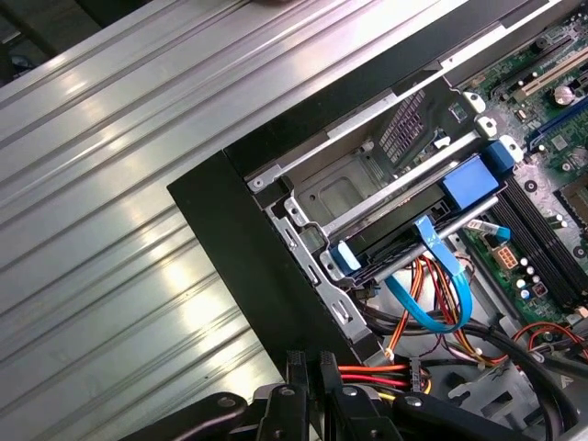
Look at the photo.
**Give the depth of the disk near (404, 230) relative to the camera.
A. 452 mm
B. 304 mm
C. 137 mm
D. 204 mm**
D.

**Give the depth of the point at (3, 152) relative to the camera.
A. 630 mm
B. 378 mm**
B.

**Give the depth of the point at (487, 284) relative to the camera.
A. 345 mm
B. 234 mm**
A.

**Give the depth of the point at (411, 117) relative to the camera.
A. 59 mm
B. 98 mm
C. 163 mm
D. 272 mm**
D.

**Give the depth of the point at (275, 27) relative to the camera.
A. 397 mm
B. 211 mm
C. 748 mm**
A.

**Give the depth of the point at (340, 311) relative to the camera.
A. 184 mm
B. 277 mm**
A.

